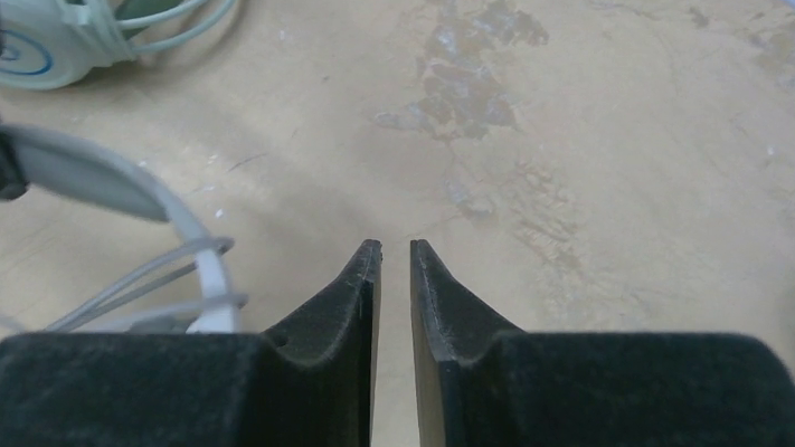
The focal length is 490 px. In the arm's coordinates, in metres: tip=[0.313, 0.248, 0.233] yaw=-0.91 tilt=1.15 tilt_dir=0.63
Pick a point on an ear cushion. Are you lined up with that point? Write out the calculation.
Ear cushion: pixel (47, 59)
Going straight down, the gripper lands at: (377, 293)
Offset right in the image: about -0.233 m
Offset up in the image: about 0.155 m
Image right, in the arm's axes = (cos(yaw), sin(yaw)) = (cos(-0.91), sin(-0.91)) = (0.614, -0.790)
Image up, in the arm's axes = (-sin(yaw), cos(yaw)) = (0.790, 0.614)
Move = offset right * image right + offset up * image up = -0.233 * (0.614, -0.790) + 0.155 * (0.790, 0.614) = (-0.021, 0.279) m
Goal = tip + move = (0.313, 0.248) + (-0.021, 0.279) = (0.292, 0.527) m
Distance to move = sqrt((-0.021)^2 + 0.279^2) = 0.280 m
Lined up (within 0.02 m)? 0.280 >= 0.02, so no
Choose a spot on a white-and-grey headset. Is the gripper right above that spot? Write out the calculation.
White-and-grey headset: pixel (66, 34)
Going straight down, the gripper lands at: (377, 293)
Offset right in the image: about -0.212 m
Offset up in the image: about 0.164 m
Image right, in the arm's axes = (cos(yaw), sin(yaw)) = (cos(-0.91), sin(-0.91)) = (0.614, -0.790)
Image up, in the arm's axes = (-sin(yaw), cos(yaw)) = (0.790, 0.614)
Move = offset right * image right + offset up * image up = -0.212 * (0.614, -0.790) + 0.164 * (0.790, 0.614) = (-0.001, 0.268) m
Goal = tip + move = (0.313, 0.248) + (-0.001, 0.268) = (0.312, 0.516) m
Distance to move = sqrt((-0.001)^2 + 0.268^2) = 0.268 m
Lined up (within 0.02 m)? 0.268 >= 0.02, so no
